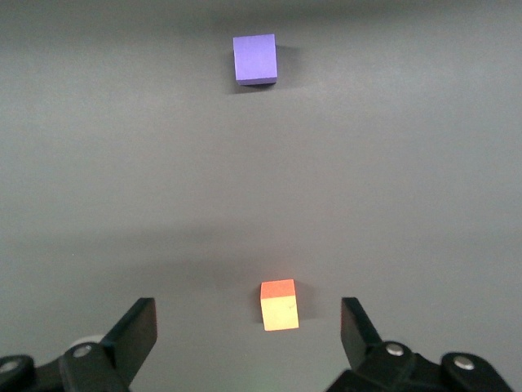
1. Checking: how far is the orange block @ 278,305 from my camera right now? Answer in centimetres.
around 54.6 centimetres
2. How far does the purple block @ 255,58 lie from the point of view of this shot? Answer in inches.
around 18.0 inches
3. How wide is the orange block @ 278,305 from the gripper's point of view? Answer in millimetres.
around 62 millimetres
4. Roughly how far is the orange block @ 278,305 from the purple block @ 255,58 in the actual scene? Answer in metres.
around 0.402 metres
